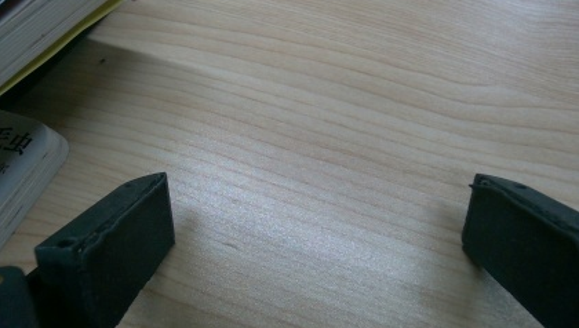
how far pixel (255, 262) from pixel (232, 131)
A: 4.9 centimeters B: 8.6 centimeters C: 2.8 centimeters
A: 4.9 centimeters
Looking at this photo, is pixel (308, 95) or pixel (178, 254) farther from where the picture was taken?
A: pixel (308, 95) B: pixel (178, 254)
A: pixel (308, 95)
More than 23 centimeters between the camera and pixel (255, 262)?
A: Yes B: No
B: No
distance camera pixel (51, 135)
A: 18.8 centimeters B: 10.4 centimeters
B: 10.4 centimeters
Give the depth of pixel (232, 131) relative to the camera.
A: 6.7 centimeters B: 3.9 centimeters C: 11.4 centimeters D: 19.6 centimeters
C: 11.4 centimeters
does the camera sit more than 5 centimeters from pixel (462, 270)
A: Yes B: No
A: Yes
